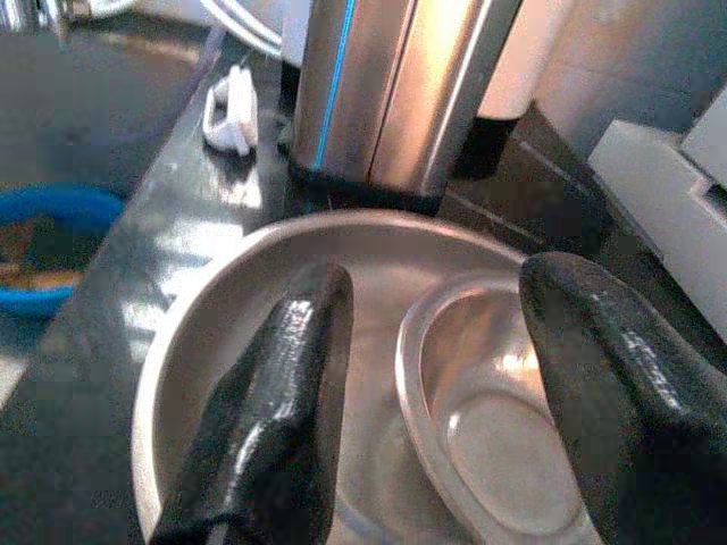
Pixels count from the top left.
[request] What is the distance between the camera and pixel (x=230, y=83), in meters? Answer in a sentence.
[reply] Seen from the camera, pixel (x=230, y=83) lies at a depth of 0.320m.
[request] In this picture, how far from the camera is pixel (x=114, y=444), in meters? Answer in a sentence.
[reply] Seen from the camera, pixel (x=114, y=444) lies at a depth of 0.149m.
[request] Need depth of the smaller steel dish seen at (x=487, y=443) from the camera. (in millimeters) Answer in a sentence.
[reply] Looking through the camera, the smaller steel dish seen at (x=487, y=443) is about 177mm away.
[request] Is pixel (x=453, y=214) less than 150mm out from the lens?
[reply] Nope.
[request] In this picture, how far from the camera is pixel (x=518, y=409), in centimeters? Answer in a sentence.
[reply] The distance from the camera to pixel (x=518, y=409) is 18.7cm.
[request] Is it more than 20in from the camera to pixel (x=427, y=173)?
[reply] Nope.
